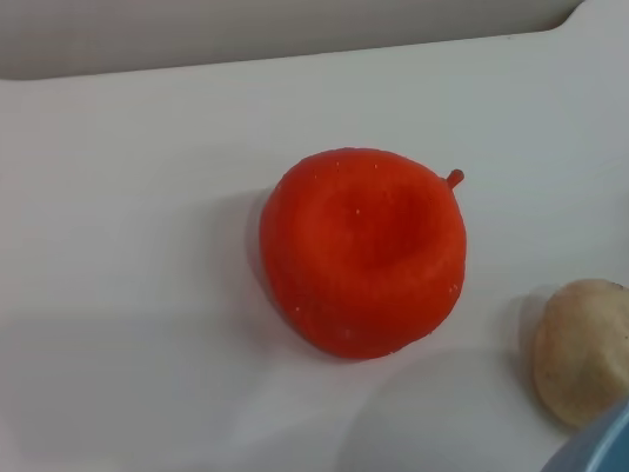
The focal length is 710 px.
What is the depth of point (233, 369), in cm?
27.5
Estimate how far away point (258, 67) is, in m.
0.355
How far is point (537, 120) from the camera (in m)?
0.390
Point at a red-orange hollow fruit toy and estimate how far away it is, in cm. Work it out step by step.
Pixel: (362, 232)
Edge pixels: (363, 148), (363, 358)
Span in the image = 358 − 148 = 210 px
Actual span ≈ 8.0 cm
Depth = focal length × actual span / span in the image = 710 × 8.0 / 210 = 27.0 cm
